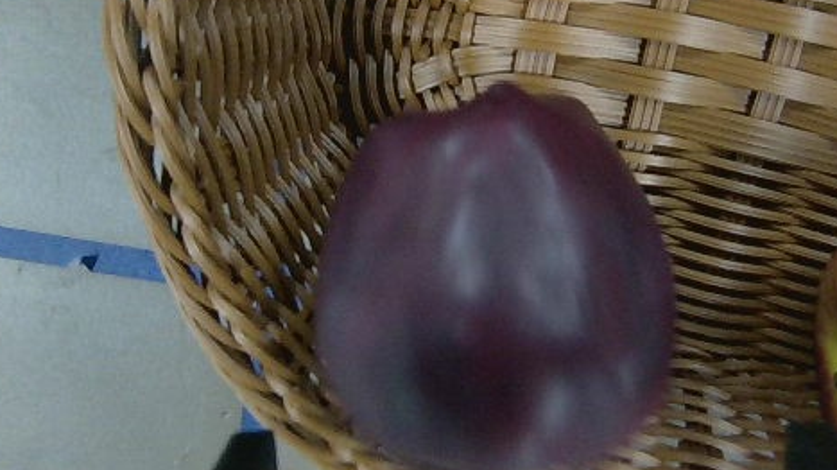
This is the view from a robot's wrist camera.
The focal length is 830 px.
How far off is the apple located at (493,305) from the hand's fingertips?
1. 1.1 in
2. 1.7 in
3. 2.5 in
1
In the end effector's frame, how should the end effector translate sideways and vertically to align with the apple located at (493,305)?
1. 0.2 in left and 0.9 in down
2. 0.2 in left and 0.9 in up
2
